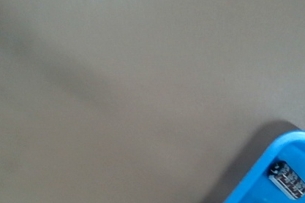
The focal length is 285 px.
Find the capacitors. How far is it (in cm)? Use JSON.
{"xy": [287, 179], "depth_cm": 35.3}
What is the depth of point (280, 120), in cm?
36.5
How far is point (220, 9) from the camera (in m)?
0.328
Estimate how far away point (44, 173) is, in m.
0.394
